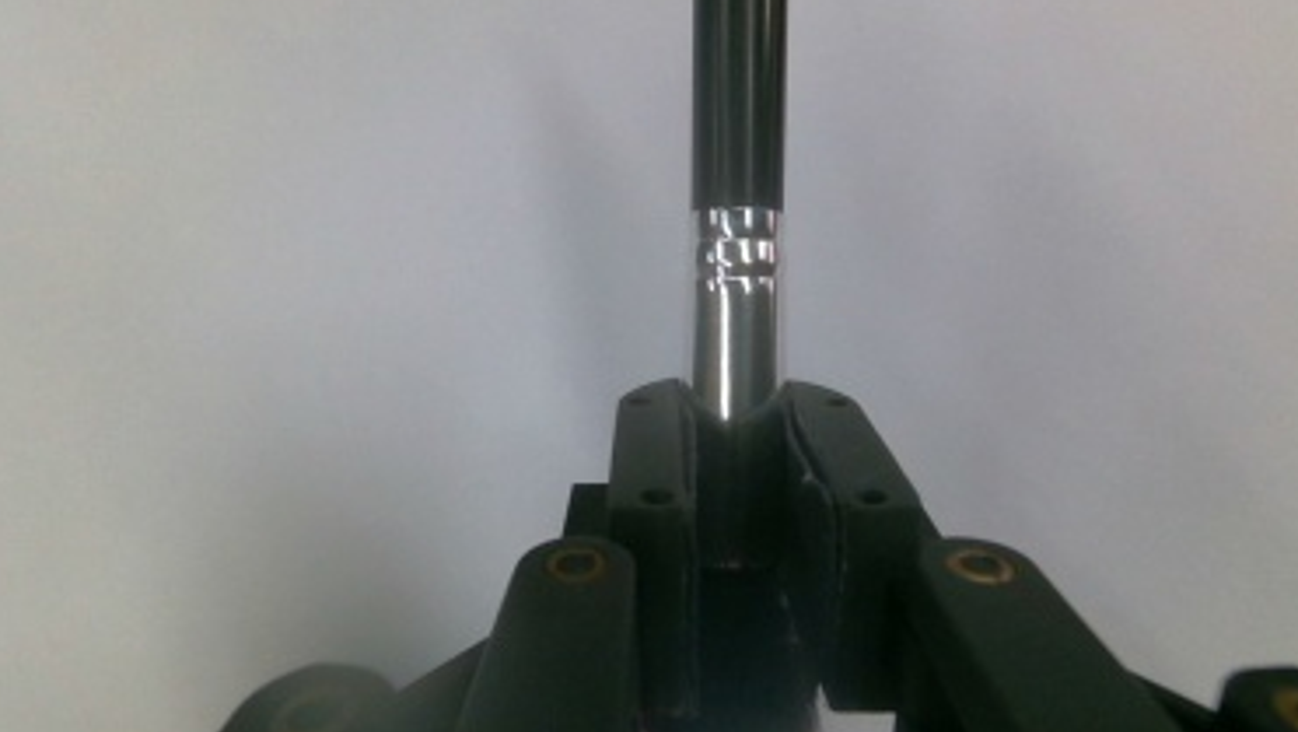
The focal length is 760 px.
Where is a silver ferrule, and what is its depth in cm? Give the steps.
Location: (732, 373)
Edge pixels: (736, 208), (736, 415)
Apparent span = 415 - 208 = 207 px
True span ≈ 2.5 cm
Depth = focal length × true span / apparent span = 760 × 2.5 / 207 = 9.2 cm
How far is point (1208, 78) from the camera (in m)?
0.20
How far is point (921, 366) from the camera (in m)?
0.17
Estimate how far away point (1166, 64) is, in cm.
19.7
